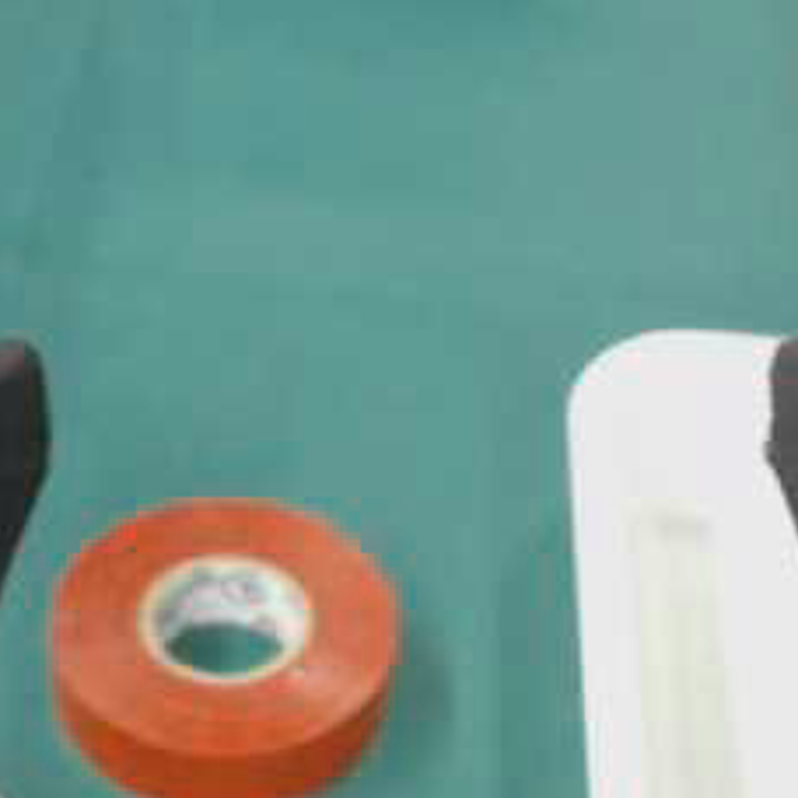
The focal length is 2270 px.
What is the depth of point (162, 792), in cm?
45.5
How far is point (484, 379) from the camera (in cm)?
57.1
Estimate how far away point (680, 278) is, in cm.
61.2
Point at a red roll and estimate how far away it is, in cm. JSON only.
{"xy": [211, 736], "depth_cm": 45.0}
